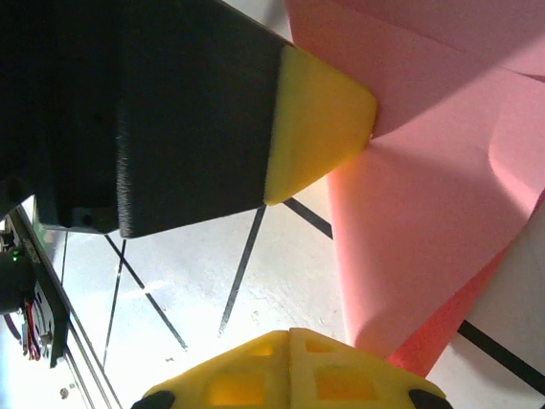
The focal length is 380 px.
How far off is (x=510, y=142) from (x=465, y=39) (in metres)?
0.026

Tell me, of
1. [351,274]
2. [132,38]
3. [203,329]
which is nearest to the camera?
[132,38]

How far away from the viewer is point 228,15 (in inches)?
2.71

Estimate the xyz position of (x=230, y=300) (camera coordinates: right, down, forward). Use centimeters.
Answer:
(-1.8, 4.1, 16.0)

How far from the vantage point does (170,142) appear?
77 mm

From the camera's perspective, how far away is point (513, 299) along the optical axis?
0.083m

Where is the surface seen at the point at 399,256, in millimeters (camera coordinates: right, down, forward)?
(34, 14, 100)

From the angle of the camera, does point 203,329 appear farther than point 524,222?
Yes

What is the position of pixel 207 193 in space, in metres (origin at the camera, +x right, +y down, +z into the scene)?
(-0.014, -0.003, 0.084)

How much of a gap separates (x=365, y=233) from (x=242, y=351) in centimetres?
4.9

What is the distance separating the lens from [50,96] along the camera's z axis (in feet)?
0.247

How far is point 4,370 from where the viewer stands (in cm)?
60.0

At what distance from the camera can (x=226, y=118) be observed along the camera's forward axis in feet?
0.253

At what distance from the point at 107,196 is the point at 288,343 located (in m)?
0.053

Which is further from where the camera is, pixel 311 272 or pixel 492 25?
pixel 311 272

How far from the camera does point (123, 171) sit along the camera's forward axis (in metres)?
0.078

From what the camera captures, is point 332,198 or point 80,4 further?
point 332,198

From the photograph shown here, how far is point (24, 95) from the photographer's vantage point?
74mm

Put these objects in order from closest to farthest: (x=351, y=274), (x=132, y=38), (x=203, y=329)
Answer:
1. (x=132, y=38)
2. (x=351, y=274)
3. (x=203, y=329)

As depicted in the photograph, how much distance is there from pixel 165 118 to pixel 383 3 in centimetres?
6.9

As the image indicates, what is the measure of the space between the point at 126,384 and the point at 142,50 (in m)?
0.241

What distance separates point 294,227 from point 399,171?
4.4 cm

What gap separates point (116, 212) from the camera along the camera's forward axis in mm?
90
